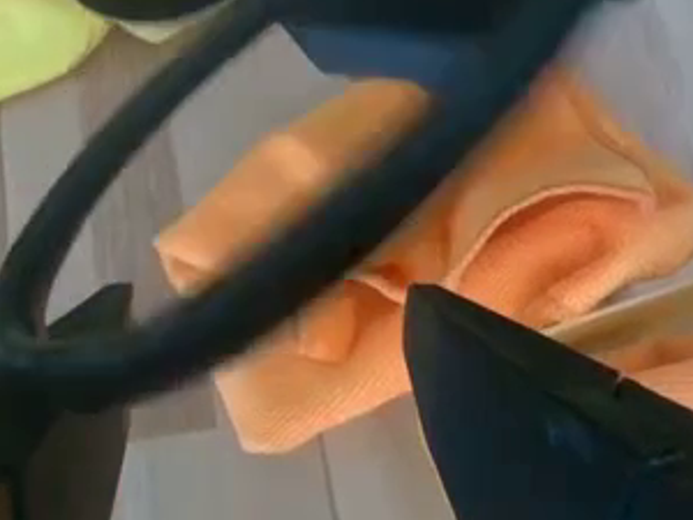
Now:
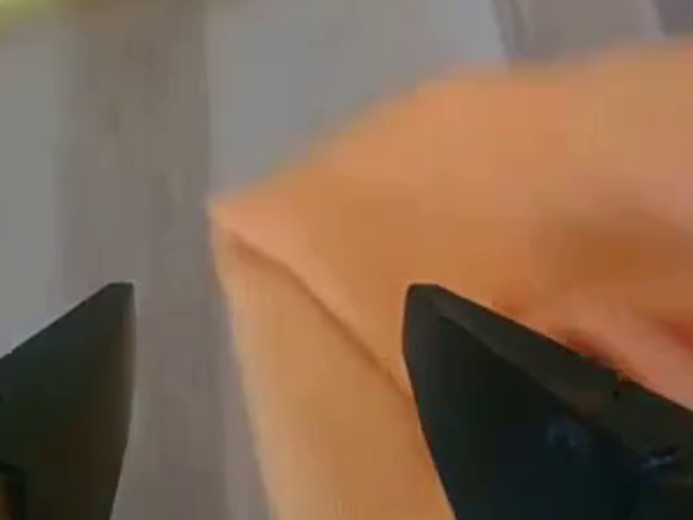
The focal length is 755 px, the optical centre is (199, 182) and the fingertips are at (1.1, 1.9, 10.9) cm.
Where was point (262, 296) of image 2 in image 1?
[197, 289]
